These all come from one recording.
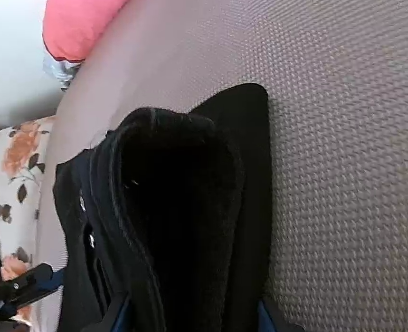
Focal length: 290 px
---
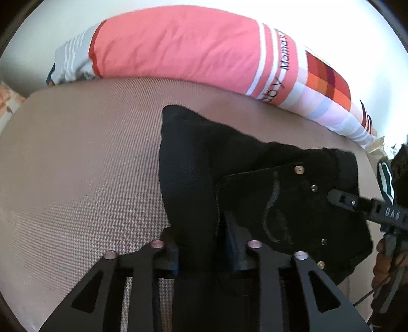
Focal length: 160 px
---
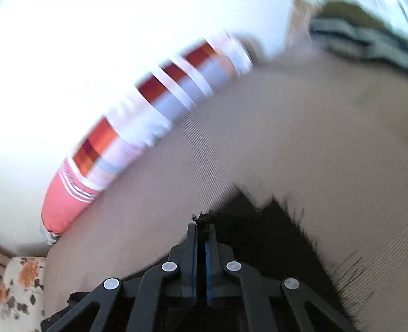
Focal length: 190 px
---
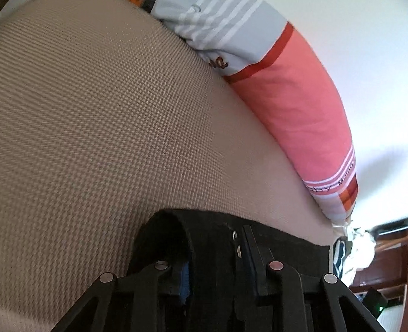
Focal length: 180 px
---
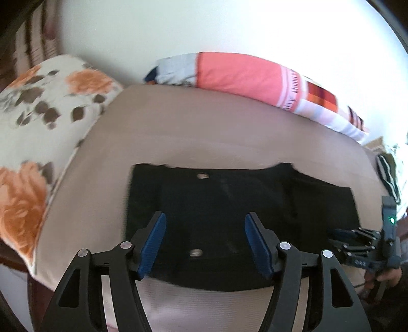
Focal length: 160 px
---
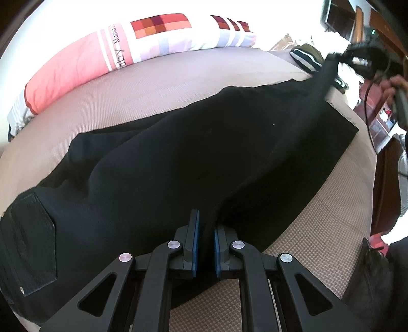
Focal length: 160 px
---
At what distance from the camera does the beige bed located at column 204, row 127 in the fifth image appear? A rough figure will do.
About 360 millimeters from the camera.
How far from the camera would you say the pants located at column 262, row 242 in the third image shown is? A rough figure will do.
It's roughly 191 millimeters from the lens.
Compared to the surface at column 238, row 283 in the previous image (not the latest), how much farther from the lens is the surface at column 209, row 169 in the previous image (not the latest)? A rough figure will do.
That's about 92 millimeters.
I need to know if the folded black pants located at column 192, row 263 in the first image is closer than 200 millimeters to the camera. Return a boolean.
true
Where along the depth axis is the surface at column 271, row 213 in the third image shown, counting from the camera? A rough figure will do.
209 millimeters.
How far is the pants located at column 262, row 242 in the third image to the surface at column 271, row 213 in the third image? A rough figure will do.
About 36 millimeters apart.
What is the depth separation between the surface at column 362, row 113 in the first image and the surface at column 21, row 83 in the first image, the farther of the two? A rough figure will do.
Something like 679 millimeters.
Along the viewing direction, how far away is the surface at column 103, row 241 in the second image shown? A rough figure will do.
105 millimeters from the camera.
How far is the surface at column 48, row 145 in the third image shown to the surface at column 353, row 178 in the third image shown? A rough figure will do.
Straight line: 752 millimeters.
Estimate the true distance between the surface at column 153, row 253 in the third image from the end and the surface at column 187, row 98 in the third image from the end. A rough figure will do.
Around 134 millimeters, point to point.
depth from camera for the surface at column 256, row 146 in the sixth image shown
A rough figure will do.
177 millimeters or so.
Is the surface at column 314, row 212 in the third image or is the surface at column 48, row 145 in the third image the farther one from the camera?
the surface at column 48, row 145 in the third image
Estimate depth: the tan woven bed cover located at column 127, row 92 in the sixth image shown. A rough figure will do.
Approximately 255 millimeters.
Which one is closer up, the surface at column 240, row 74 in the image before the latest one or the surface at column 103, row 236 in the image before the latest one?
The surface at column 103, row 236 in the image before the latest one sits closer.
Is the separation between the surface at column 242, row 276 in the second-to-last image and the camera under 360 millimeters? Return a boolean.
true
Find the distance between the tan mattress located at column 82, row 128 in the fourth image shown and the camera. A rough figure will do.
Estimated at 92 millimeters.
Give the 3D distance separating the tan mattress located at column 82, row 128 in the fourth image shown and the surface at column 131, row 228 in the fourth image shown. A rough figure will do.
That's roughly 68 millimeters.
